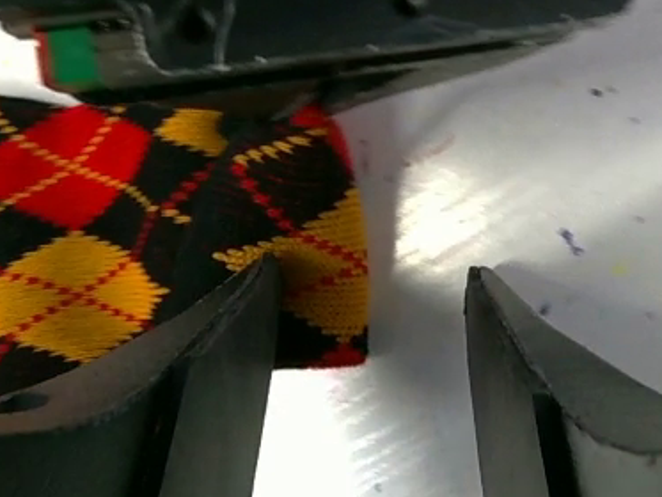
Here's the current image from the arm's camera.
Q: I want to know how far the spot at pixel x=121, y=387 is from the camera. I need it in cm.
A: 8.3 cm
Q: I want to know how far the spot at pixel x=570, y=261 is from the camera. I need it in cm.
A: 14.8 cm
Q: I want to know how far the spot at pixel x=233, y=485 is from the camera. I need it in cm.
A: 11.5 cm
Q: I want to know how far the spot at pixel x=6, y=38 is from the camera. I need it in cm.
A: 21.0 cm
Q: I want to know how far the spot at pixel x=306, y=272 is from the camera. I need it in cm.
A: 15.7 cm
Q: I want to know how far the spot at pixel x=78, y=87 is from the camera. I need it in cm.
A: 6.7 cm
